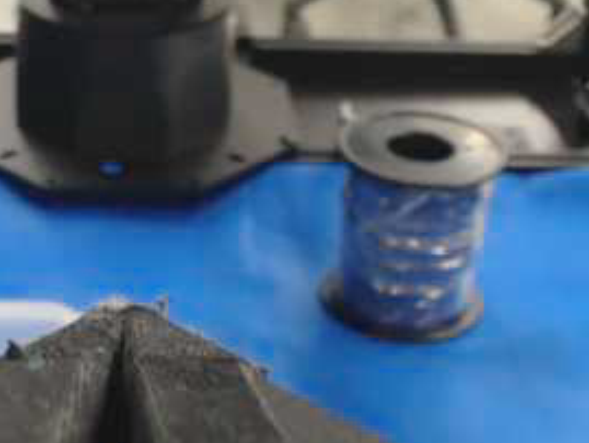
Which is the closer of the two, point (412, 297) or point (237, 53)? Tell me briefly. Looks like point (412, 297).
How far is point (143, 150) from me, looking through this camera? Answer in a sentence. Point (143, 150) sits about 73.8cm away.
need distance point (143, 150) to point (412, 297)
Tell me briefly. Somewhere around 18.1cm.
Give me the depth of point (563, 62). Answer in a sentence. That's 93.9cm.
